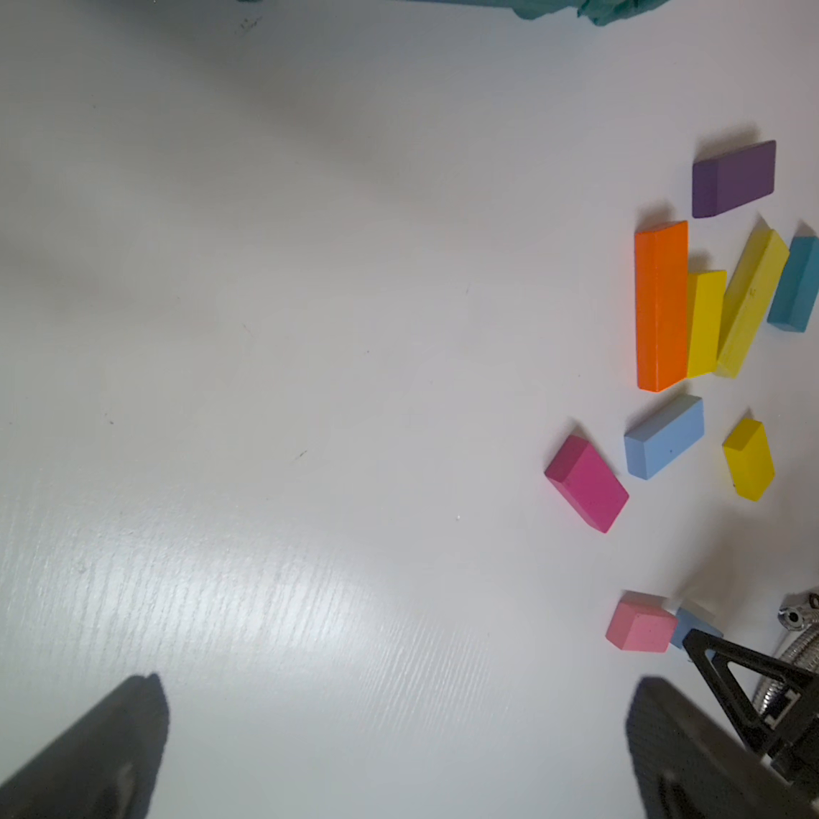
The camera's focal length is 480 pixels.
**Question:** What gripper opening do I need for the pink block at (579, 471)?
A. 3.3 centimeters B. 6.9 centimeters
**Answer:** A

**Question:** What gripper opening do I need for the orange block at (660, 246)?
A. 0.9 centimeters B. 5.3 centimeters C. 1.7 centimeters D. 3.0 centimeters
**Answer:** D

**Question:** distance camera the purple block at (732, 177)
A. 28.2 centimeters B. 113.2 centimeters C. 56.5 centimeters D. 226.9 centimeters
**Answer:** A

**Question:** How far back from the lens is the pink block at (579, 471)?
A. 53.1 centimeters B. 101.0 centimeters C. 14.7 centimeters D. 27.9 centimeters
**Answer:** D

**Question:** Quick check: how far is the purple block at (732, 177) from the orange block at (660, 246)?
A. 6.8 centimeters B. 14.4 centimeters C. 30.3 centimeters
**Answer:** A

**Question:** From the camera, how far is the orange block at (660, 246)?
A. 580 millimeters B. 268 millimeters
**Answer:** B

